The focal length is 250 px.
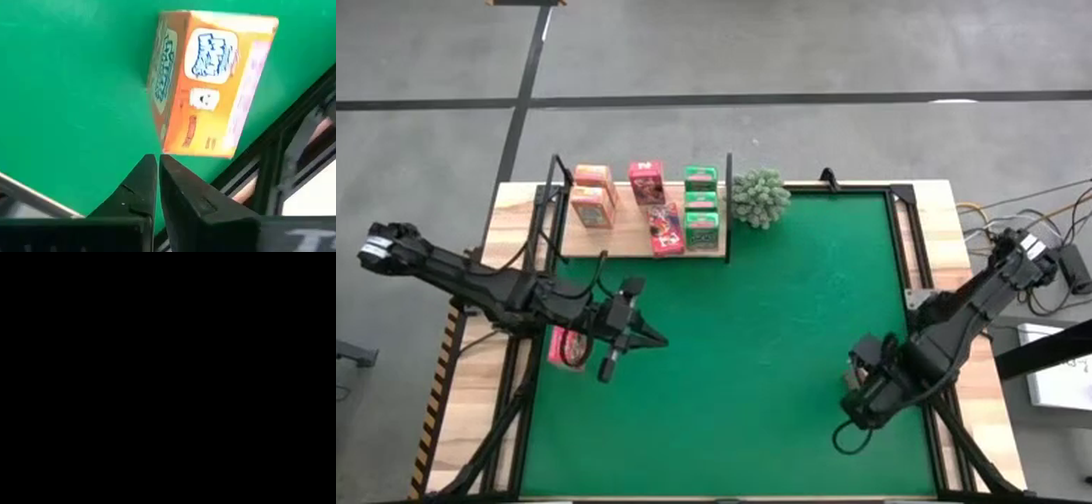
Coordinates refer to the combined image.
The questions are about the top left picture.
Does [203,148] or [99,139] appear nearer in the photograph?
[203,148]

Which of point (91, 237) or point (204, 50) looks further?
point (204, 50)

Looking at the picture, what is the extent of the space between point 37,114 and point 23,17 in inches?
3.61

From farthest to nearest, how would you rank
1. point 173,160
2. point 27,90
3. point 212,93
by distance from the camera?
point 27,90 > point 212,93 > point 173,160

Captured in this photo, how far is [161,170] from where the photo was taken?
93 millimetres

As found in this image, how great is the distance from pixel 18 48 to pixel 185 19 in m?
0.176

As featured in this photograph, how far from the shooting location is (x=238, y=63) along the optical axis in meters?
0.116

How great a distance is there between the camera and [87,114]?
0.245m

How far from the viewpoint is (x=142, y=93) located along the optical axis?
24.4 cm

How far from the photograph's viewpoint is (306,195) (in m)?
0.306

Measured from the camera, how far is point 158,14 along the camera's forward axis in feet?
0.709

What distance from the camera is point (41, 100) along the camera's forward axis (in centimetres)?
23.3

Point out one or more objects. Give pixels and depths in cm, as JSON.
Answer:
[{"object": "orange cereal box", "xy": [212, 82], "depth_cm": 11.8}, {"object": "black frame rail", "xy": [306, 135], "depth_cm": 26.2}]

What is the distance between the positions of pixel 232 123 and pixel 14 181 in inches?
10.34

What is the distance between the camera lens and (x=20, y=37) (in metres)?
0.207

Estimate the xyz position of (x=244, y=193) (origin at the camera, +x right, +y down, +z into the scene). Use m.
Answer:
(0.087, 0.077, 0.295)

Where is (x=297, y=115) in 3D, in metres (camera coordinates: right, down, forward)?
(0.130, -0.011, 0.265)

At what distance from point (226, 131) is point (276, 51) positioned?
6.07 inches
